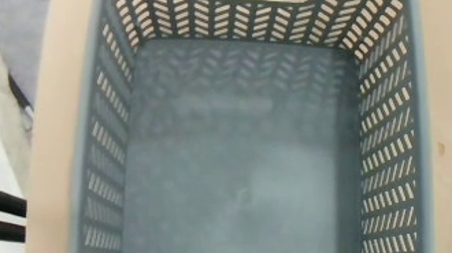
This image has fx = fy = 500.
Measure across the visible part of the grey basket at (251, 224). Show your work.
Physical size ≈ 22.3 cm
Edges: (73, 185), (429, 185)
Apparent size = 429 − 73 = 356 px
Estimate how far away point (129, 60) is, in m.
0.40
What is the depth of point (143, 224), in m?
0.40
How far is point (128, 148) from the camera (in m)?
0.41
